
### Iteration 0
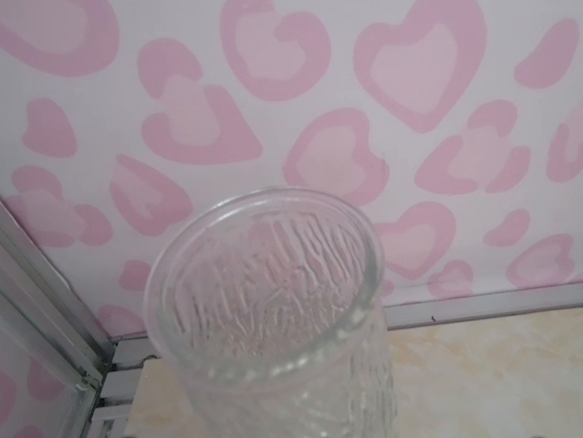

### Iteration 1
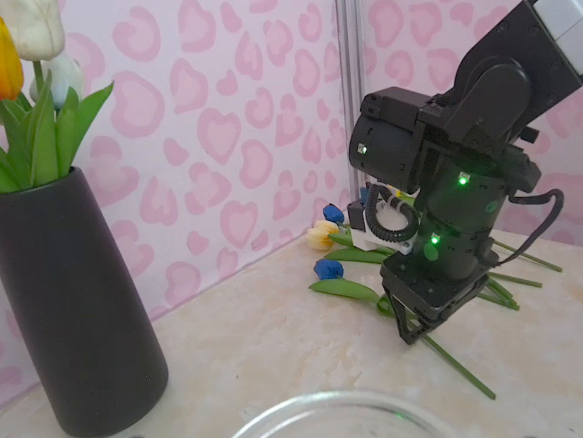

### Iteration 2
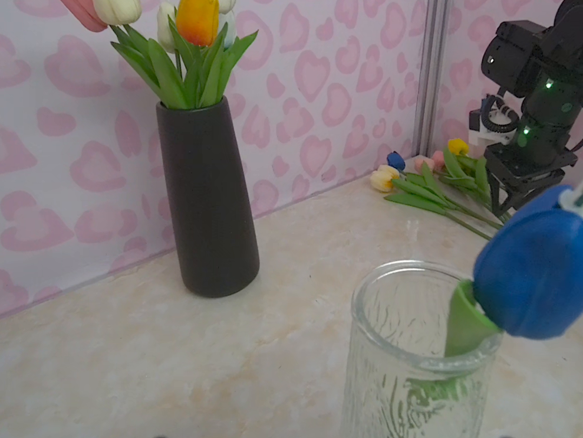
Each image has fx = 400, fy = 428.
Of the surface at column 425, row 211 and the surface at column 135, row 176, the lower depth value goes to the surface at column 135, row 176.
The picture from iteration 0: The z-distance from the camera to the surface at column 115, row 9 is 21.3 centimetres.
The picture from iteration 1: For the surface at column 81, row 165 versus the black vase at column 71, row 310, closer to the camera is the black vase at column 71, row 310.
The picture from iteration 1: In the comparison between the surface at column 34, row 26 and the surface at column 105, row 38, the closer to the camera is the surface at column 34, row 26.
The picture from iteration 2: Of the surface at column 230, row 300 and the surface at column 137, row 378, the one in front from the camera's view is the surface at column 137, row 378.
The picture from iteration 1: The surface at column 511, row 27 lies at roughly 22.9 centimetres from the camera.
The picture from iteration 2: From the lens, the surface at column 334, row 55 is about 67.7 centimetres away.
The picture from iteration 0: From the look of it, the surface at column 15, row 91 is 24.1 centimetres from the camera.
